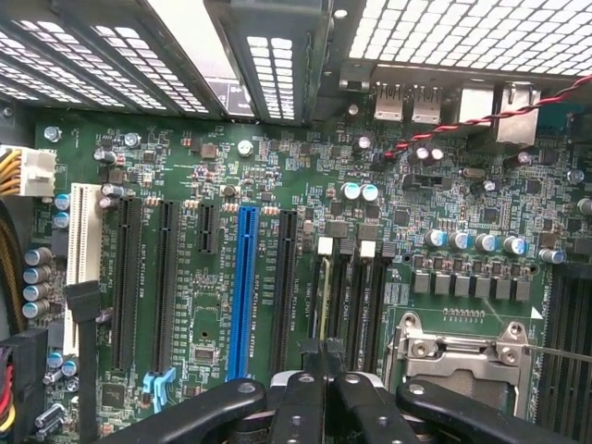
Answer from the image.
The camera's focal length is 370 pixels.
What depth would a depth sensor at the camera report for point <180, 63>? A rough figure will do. 12 centimeters
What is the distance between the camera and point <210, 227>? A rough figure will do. 18 centimeters
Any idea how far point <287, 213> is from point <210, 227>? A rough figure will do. 4 centimeters
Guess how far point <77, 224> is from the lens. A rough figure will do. 18 centimeters
